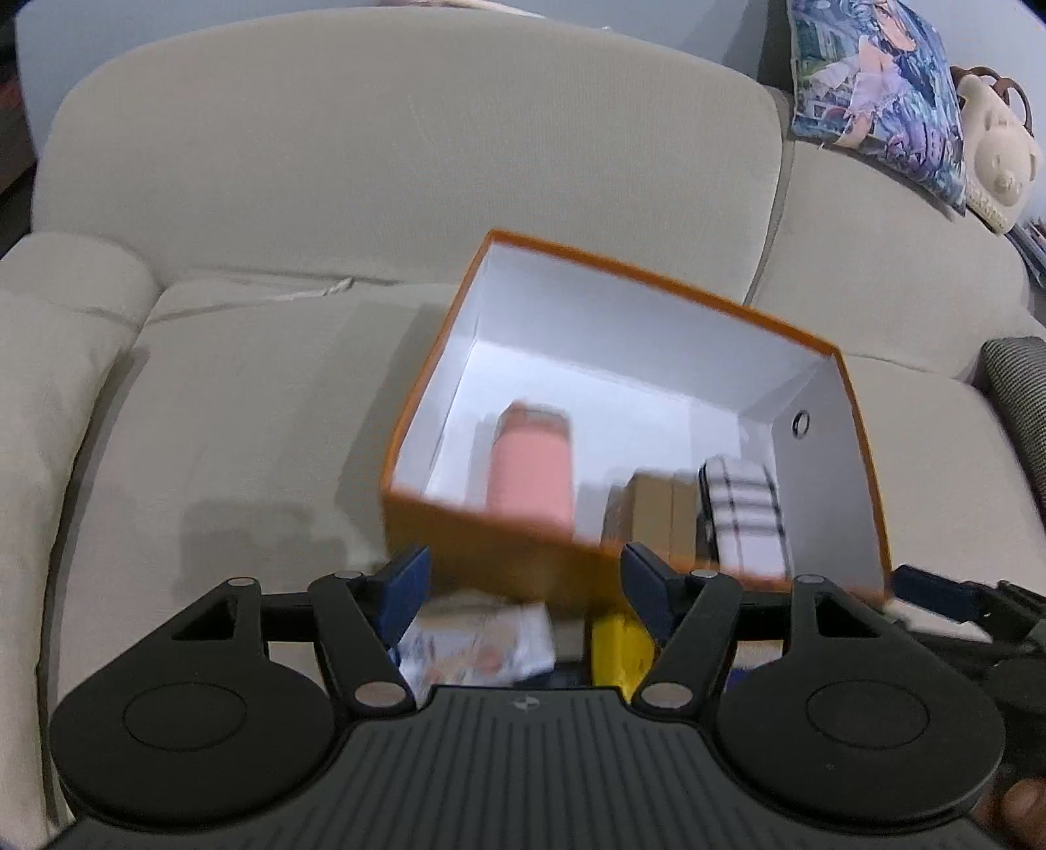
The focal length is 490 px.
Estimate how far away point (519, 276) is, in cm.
34.6
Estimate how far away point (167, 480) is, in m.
0.303
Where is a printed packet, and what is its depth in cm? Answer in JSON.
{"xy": [478, 645], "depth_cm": 25.7}
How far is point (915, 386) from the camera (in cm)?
56.7
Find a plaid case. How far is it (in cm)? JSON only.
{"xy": [746, 510], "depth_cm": 28.4}
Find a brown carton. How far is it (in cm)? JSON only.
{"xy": [648, 517], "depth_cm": 28.0}
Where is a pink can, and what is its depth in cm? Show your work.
Location: (531, 465)
Opposite edges: (489, 462), (572, 472)
Size in the image = √((572 - 489)² + (472 - 462)²) = 84 px
True size ≈ 5.2 cm
Distance = focal length · true size / size in the image = 490 · 5.2 / 84 = 30.3 cm
